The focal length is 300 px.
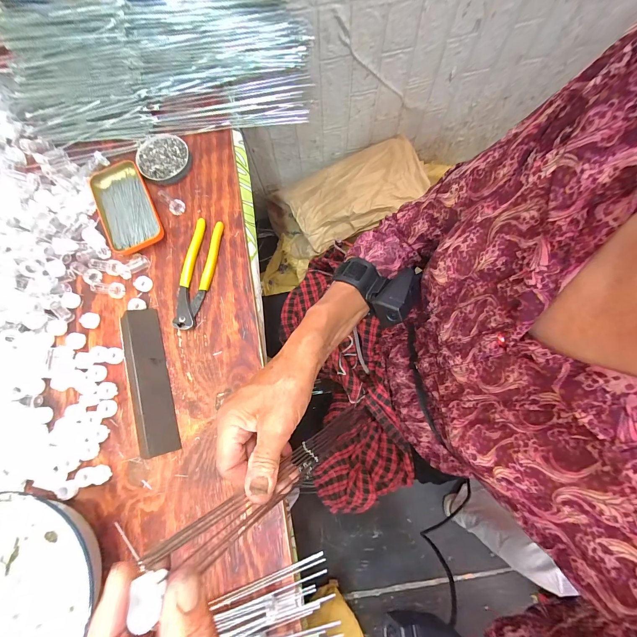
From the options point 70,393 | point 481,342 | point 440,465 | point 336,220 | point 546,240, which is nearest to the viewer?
point 546,240

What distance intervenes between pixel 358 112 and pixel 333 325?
2.728 ft

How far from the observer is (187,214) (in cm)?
45.9

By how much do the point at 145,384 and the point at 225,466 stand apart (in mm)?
212

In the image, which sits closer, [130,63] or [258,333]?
[258,333]

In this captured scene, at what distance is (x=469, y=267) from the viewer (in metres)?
0.239

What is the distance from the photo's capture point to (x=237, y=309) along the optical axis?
1.388 ft

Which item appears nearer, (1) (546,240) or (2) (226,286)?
(1) (546,240)

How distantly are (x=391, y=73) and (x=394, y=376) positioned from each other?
0.770 meters

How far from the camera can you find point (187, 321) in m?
0.409

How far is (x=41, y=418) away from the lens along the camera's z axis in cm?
39.3

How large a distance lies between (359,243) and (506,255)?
0.545 feet

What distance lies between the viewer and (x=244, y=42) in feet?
1.649

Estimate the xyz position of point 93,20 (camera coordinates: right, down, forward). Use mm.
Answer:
(-361, -477, 474)

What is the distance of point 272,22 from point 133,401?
670mm

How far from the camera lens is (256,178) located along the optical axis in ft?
3.370

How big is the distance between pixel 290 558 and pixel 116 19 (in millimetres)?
836

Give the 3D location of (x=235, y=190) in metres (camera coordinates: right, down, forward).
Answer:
(-0.131, -0.202, 0.467)

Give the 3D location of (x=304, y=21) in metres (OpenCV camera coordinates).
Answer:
(-0.029, -0.625, 0.622)

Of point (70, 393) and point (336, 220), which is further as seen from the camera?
point (336, 220)

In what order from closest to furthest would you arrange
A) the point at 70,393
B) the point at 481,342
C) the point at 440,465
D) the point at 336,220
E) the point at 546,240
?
the point at 546,240 < the point at 481,342 < the point at 70,393 < the point at 440,465 < the point at 336,220

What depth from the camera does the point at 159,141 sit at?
18.75 inches

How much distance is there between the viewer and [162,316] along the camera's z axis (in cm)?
42.4
